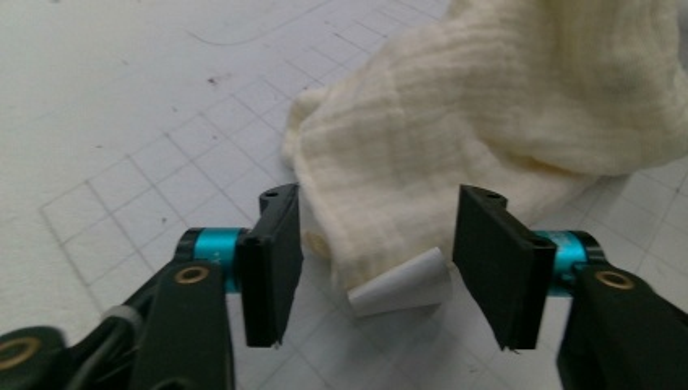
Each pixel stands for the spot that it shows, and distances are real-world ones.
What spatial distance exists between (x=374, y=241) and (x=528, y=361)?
70 millimetres

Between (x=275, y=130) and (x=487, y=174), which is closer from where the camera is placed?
(x=487, y=174)

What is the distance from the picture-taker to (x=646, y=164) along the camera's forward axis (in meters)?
0.130

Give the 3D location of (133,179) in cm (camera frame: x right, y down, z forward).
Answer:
(-9.4, -0.7, 15.7)

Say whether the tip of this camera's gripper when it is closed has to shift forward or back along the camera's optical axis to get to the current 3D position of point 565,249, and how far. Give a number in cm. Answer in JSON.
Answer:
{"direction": "back", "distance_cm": 3.8}

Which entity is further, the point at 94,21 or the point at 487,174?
the point at 94,21

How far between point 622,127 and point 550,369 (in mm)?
83

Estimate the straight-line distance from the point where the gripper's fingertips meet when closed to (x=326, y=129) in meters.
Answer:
0.033

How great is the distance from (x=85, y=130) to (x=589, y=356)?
215 mm

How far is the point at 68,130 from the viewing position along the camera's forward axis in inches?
6.85

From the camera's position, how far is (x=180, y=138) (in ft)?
0.560

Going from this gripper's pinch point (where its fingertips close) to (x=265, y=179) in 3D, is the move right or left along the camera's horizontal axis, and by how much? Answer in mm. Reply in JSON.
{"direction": "left", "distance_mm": 45}

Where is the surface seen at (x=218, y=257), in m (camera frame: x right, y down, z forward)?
(-0.028, 0.014, 0.077)

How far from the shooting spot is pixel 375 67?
12.0 cm

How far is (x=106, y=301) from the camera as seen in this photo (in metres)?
0.126

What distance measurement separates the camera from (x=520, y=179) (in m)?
0.124

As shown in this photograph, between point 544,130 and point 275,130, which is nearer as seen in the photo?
point 544,130

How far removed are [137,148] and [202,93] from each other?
0.045 meters

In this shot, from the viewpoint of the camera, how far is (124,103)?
0.185 meters

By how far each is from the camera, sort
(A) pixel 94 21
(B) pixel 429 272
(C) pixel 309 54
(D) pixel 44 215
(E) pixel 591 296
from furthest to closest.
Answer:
(A) pixel 94 21 > (C) pixel 309 54 > (D) pixel 44 215 > (B) pixel 429 272 > (E) pixel 591 296

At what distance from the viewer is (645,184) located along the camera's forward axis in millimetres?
156

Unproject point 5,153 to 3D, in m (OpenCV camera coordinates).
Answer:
(-0.160, -0.020, 0.166)

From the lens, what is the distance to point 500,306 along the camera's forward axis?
0.246ft

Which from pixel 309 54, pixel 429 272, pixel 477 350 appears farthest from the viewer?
pixel 309 54

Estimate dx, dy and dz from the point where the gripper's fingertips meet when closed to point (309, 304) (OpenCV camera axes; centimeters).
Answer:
(-2.2, 3.2, 1.3)

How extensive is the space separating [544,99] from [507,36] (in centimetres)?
2.6

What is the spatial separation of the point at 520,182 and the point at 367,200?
0.057 m
